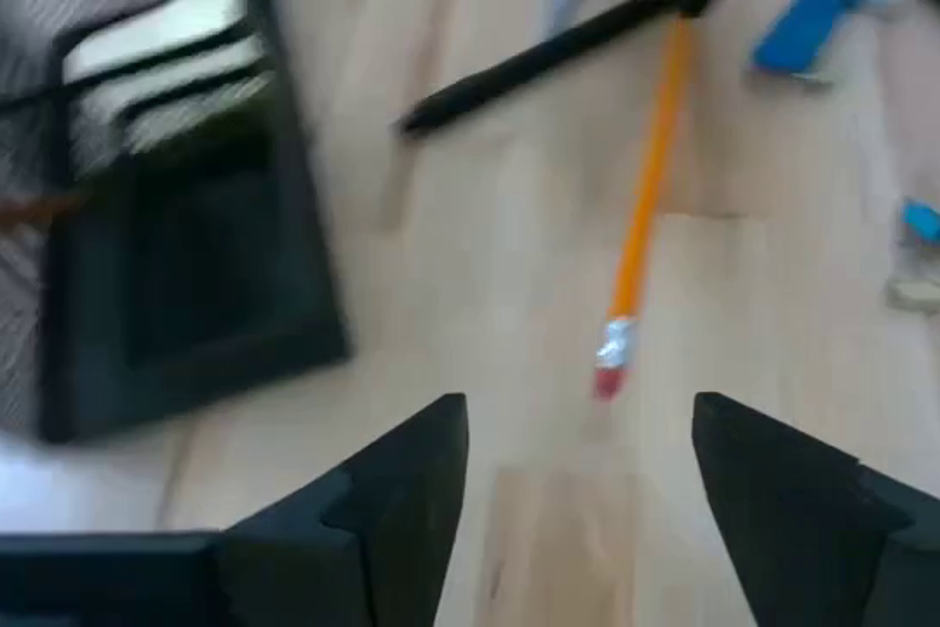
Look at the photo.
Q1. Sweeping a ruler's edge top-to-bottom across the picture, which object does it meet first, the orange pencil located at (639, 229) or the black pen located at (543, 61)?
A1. the black pen

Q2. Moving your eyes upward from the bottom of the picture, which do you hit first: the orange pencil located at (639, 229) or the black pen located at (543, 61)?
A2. the orange pencil

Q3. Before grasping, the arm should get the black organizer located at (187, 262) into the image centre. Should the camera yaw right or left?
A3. left

